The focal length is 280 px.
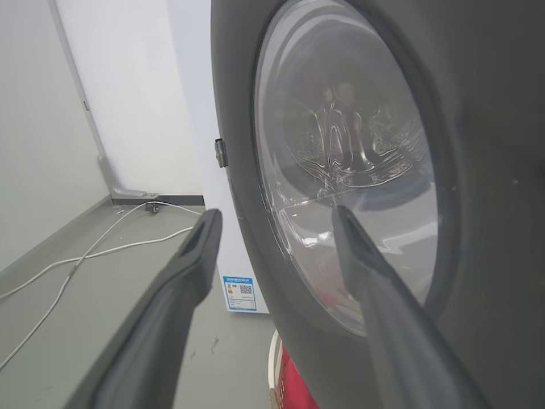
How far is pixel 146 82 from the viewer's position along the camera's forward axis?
102.9 cm

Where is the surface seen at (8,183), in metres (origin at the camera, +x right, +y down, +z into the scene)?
(-0.804, -0.063, 0.858)

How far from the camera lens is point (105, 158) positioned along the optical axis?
4.001 ft

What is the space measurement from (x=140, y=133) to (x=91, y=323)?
2.363 feet

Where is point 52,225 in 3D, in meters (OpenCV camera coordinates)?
(-0.783, 0.074, 1.014)

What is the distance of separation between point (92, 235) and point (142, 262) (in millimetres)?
337

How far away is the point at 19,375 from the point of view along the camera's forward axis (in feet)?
2.11

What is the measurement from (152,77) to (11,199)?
59.8 centimetres

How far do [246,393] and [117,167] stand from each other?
42.23 inches

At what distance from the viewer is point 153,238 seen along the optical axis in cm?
109.3

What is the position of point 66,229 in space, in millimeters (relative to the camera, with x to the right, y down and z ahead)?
(-779, 95, 1078)

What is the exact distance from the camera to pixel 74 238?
1132mm

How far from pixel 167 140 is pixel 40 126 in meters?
0.41

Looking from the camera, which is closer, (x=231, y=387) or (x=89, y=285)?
(x=231, y=387)

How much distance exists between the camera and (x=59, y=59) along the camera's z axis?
0.99 m

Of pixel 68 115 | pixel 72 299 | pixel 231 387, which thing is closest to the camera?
pixel 231 387

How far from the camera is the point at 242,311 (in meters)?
0.70

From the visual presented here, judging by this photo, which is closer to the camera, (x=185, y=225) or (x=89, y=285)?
(x=89, y=285)

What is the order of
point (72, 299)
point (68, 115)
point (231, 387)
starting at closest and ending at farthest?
point (231, 387)
point (72, 299)
point (68, 115)

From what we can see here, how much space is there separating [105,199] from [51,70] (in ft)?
1.76

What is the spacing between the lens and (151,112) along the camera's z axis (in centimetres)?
108.9

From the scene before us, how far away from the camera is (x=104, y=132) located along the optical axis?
1.17 metres

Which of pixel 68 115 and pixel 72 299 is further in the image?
pixel 68 115
